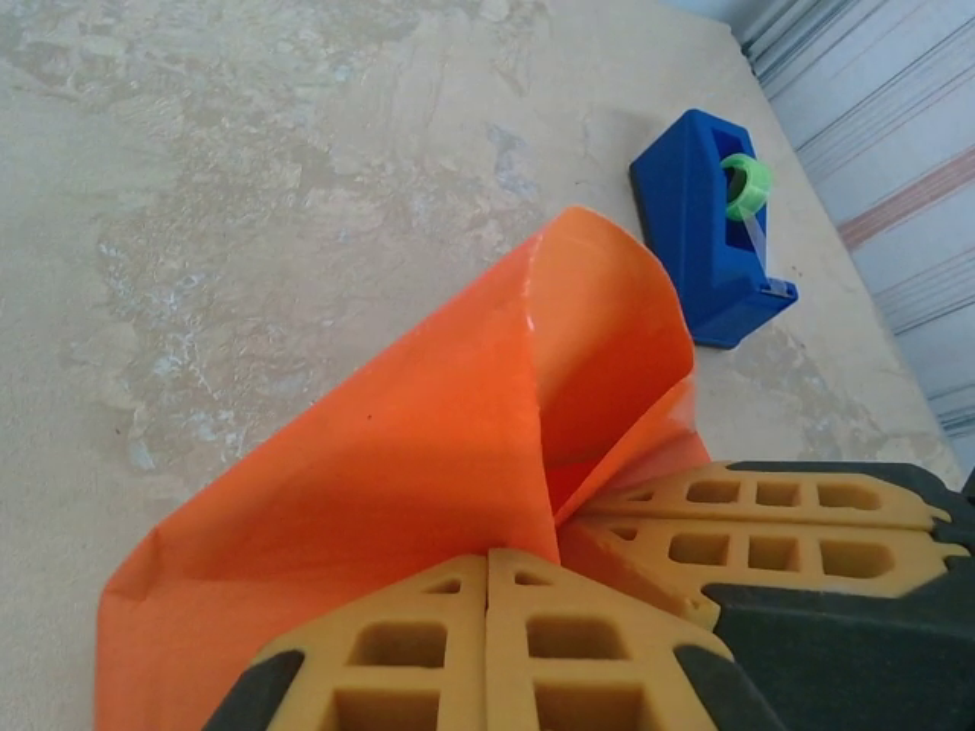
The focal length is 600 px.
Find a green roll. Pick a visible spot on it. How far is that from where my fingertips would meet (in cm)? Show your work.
Where the fingertips would meet: pixel (486, 578), depth ≈ 9.4 cm
Green roll: pixel (750, 183), depth ≈ 38.7 cm
Forward = object depth − fingertip depth = 38.7 − 9.4 = 29.3 cm
Right of the fingertips ≈ 17.5 cm
Down from the fingertips ≈ -15.1 cm
Total distance = √(forward² + right² + down²) = √(29.3² + 17.5² + (-15.1)²) = 37.3 cm
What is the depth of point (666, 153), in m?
0.420
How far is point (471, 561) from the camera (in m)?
0.086
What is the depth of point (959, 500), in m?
0.108
